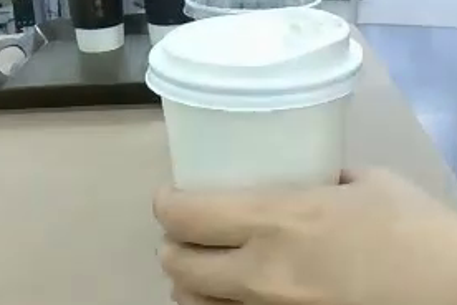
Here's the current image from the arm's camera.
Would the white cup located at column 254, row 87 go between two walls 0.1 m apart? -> yes
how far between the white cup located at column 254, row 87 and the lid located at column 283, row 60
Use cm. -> 1.5 cm
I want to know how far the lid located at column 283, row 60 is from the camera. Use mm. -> 206 mm
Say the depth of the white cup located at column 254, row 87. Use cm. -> 20.5 cm
